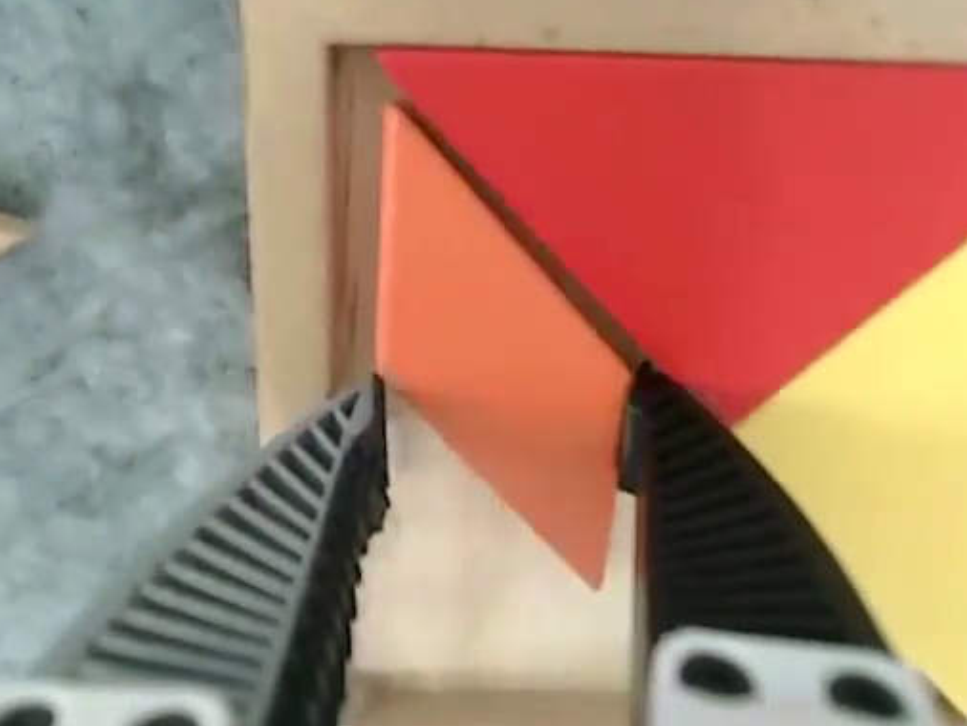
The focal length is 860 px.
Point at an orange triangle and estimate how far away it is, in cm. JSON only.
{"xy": [484, 358], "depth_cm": 12.0}
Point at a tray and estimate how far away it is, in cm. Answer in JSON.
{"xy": [287, 184], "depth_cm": 10.8}
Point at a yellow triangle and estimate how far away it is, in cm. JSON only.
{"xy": [904, 491], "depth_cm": 12.7}
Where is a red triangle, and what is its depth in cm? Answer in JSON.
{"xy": [723, 205], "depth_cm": 11.2}
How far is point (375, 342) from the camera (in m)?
0.12
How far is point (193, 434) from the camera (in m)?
0.13
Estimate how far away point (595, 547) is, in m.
0.13
